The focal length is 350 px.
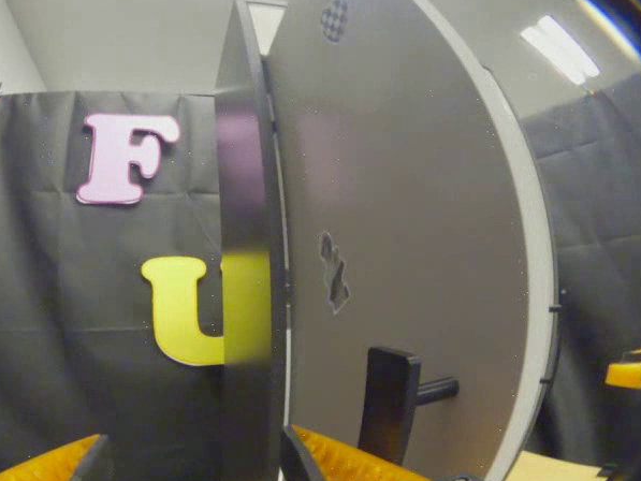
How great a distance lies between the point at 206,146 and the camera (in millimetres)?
1104

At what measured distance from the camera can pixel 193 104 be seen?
1130 millimetres

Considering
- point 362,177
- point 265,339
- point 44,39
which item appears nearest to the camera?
point 362,177

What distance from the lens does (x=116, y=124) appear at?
3.072 ft

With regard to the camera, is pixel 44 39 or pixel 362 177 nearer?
pixel 362 177

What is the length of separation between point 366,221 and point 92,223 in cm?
88.3

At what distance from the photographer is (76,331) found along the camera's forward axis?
71.7cm

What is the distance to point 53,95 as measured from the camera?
2.769ft

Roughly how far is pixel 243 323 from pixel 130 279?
0.557m

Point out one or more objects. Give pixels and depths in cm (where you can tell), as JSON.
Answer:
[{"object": "dark side panel", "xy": [249, 304], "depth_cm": 45.4}, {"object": "black handle", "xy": [389, 401]}]

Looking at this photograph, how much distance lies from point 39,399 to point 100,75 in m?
2.845

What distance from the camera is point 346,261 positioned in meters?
0.288

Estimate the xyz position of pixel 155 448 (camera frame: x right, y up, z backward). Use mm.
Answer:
(-426, -707, -756)

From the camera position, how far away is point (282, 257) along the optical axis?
383mm

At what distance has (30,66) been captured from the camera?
62.21 inches

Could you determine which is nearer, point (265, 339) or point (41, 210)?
point (265, 339)

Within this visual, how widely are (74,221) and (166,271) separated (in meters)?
0.327

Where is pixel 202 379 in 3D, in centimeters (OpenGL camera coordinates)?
(-32.2, -46.8, -89.0)
